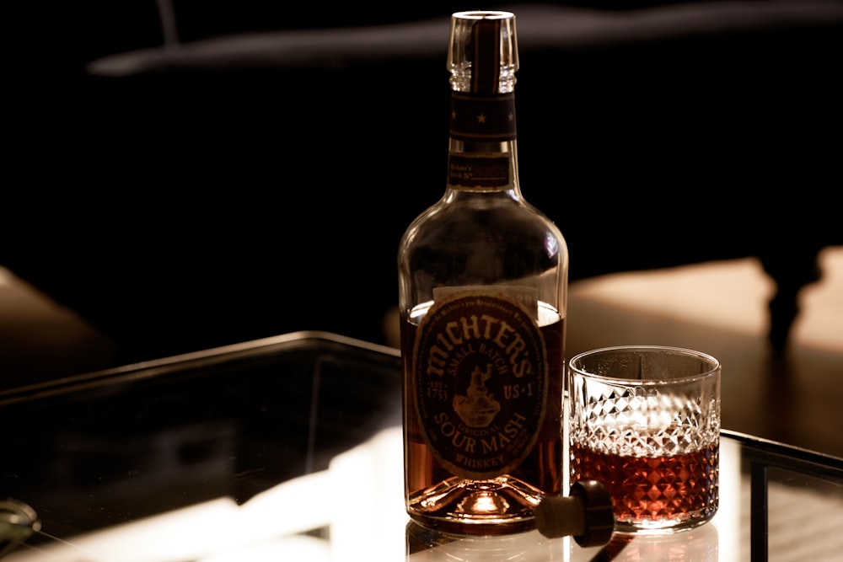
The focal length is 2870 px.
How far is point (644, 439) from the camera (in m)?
1.466
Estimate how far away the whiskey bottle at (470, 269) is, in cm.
145.7
